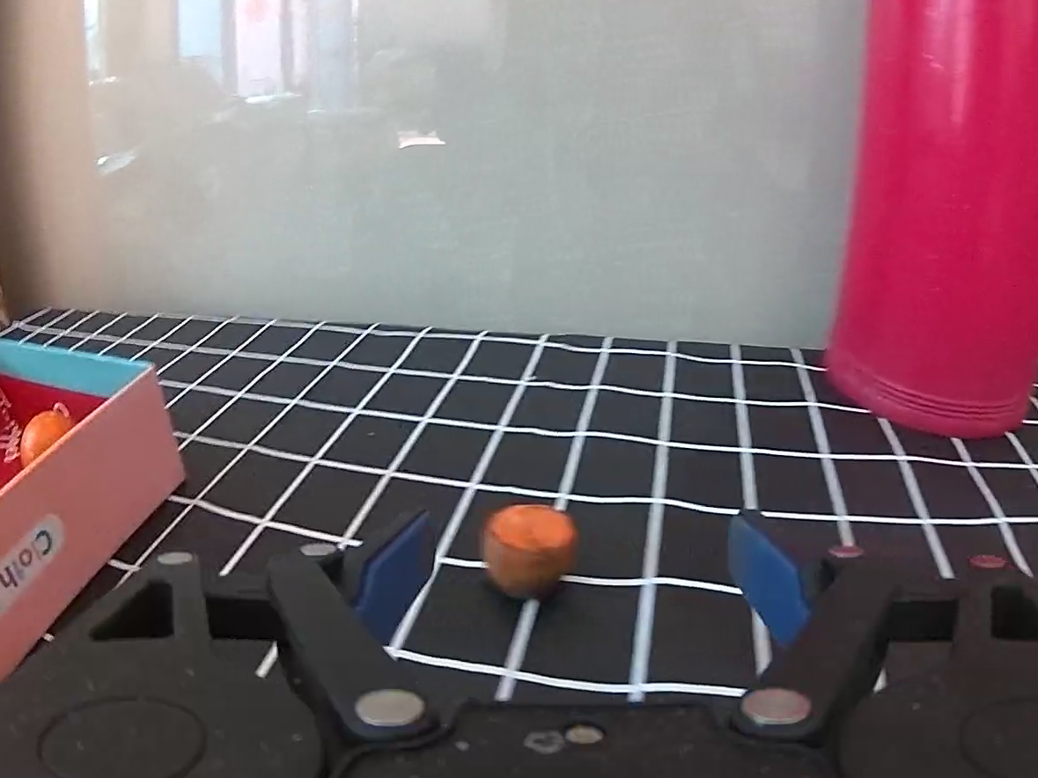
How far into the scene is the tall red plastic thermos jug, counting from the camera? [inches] About 9.9in.
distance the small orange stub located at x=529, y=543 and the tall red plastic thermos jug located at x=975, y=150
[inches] About 10.0in.
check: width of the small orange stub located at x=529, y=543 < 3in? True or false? True.
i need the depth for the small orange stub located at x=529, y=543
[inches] About 7.7in.
